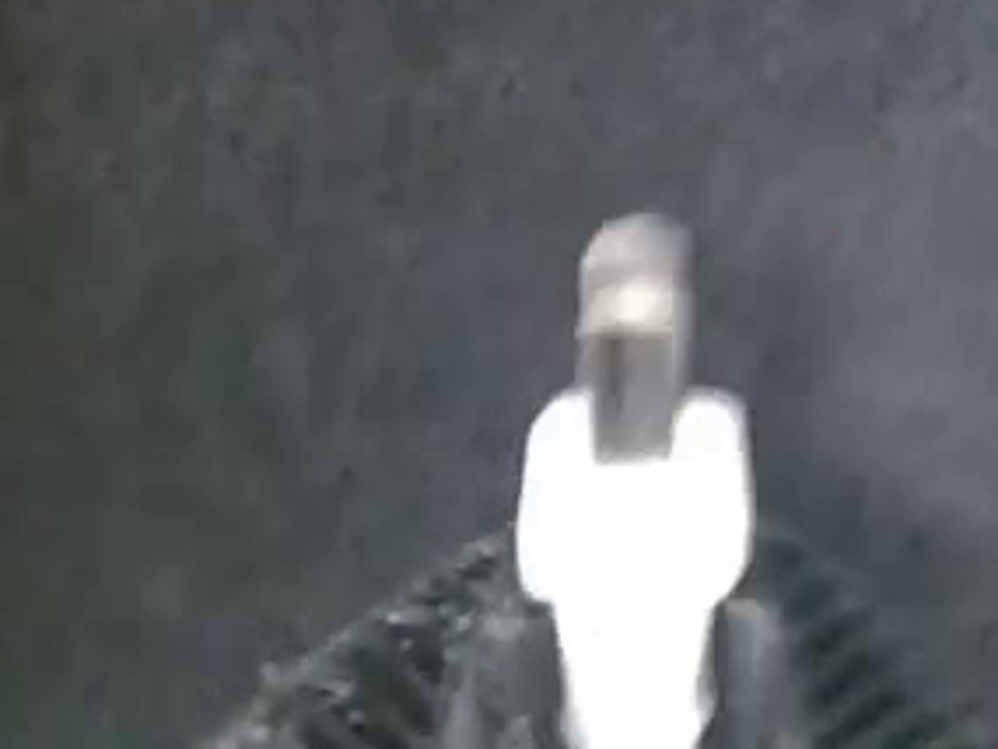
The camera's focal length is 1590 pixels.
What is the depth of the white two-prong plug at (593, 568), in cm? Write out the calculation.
Real span ≈ 1.7 cm
Edge pixels: (515, 559), (737, 585)
Span in the image = √((737 − 515)² + (585 − 559)²) = 224 px
Distance from the camera = focal length × real span / span in the image = 1590 × 1.7 / 224 = 12.1 cm
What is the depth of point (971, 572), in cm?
12.7
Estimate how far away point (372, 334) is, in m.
0.12
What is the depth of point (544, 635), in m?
0.12
